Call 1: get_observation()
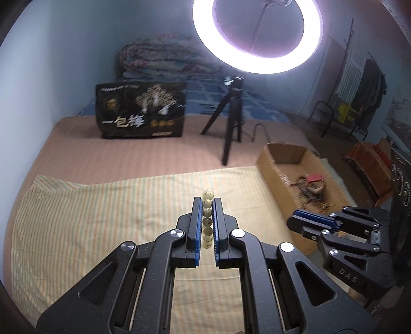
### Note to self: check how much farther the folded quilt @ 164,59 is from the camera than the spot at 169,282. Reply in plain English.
31.3 inches.

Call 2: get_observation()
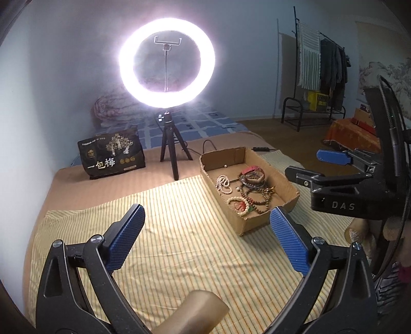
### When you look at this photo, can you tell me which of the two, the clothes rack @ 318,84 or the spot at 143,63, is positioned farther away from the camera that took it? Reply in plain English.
The clothes rack @ 318,84, by depth.

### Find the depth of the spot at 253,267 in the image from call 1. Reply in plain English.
About 2.1 inches.

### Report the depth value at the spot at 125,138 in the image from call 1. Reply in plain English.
Around 14.9 inches.

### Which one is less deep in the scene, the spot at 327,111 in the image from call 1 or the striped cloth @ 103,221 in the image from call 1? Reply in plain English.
Should be the striped cloth @ 103,221 in the image from call 1.

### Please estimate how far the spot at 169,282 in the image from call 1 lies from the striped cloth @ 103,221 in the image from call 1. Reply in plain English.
Just about 9.0 inches.

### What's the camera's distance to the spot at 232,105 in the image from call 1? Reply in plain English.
Depth: 13.0 inches.

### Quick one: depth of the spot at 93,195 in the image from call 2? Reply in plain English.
Close to 16.0 inches.

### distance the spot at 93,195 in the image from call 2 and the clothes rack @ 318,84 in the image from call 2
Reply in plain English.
My estimate is 100.0 inches.

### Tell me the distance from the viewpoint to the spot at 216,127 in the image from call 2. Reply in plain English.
Looks like 35.1 inches.

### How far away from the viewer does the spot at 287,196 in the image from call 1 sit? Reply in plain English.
10.0 inches or so.

